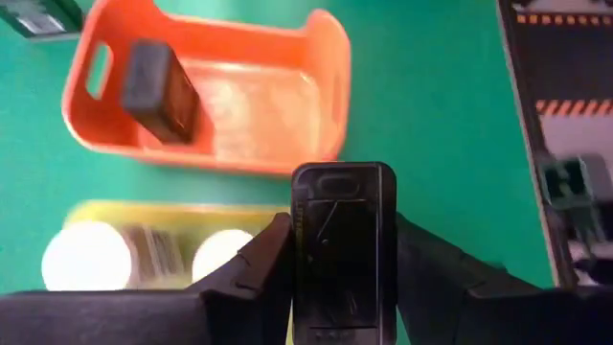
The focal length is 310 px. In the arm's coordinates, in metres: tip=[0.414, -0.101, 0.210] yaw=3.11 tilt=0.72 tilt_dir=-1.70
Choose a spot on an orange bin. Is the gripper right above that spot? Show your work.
Orange bin: at (269, 73)
Going straight down, the gripper lands at: (338, 229)
Offset right in the picture ≈ -0.039 m
Offset up in the picture ≈ 0.201 m
Picture right, in the arm's axes = (cos(yaw), sin(yaw)) = (cos(3.11), sin(3.11)) = (-1.000, 0.032)
Picture up, in the arm's axes = (-sin(yaw), cos(yaw)) = (-0.032, -1.000)
Move = offset right × picture right + offset up × picture up = -0.039 × (-1.000, 0.032) + 0.201 × (-0.032, -1.000) = (0.033, -0.202) m
Target = tip + move = (0.414, -0.101) + (0.033, -0.202) = (0.447, -0.303) m
Length of the move = √(0.033² + (-0.202)²) = 0.205 m
Lined up (within 0.02 m)? 0.205 ≥ 0.02, so no
